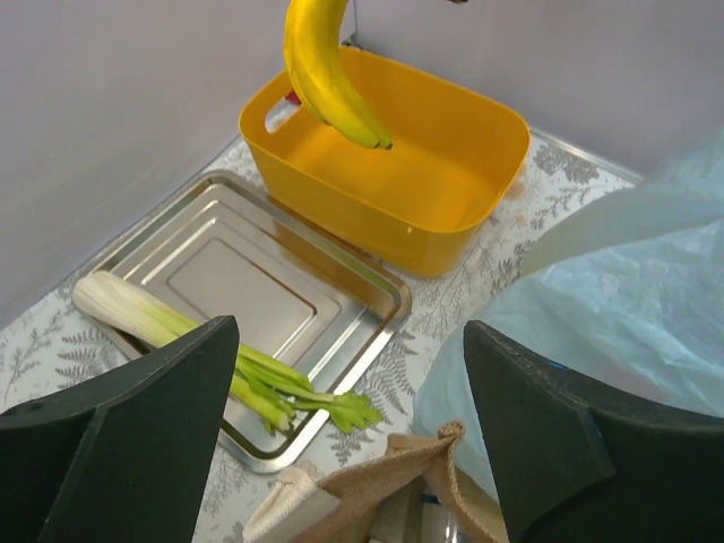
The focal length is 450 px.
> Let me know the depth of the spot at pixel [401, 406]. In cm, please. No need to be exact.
Roughly 46 centimetres
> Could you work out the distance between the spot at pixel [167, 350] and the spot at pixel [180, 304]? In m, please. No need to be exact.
Roughly 0.44 metres
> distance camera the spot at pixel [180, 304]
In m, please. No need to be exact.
Roughly 0.52 metres
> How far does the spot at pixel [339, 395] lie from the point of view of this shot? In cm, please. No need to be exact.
Roughly 45 centimetres
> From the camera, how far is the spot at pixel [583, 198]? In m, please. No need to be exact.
Roughly 0.59 metres
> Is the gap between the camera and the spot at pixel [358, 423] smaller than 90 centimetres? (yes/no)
Yes
